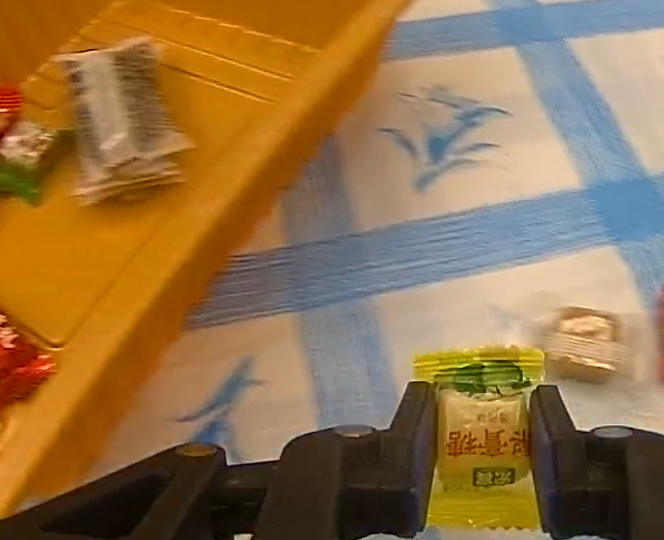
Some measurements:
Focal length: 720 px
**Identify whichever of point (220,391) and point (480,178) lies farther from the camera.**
point (480,178)

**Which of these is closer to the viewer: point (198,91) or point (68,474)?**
point (68,474)

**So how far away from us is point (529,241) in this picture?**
0.248 meters

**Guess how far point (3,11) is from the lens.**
0.303 meters

